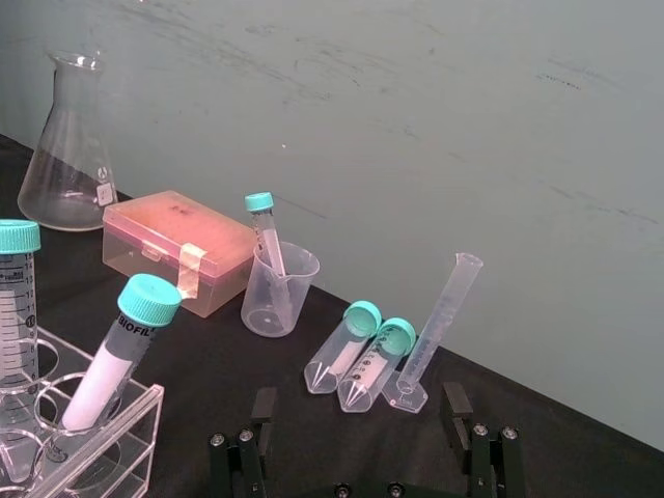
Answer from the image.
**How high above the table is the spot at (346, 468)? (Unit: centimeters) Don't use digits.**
Zero centimetres

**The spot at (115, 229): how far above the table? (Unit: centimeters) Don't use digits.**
Four centimetres

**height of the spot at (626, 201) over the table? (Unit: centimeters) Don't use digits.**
Eighteen centimetres

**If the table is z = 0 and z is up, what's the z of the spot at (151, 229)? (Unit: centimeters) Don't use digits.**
Six centimetres

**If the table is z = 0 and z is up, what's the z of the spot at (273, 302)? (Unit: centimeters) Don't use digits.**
Four centimetres

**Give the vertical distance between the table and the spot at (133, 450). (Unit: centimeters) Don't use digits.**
Three centimetres

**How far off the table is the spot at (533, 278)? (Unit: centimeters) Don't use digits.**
Three centimetres

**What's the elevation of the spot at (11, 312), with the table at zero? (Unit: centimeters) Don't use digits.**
Nine centimetres

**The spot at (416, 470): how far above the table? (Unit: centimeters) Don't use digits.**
Zero centimetres

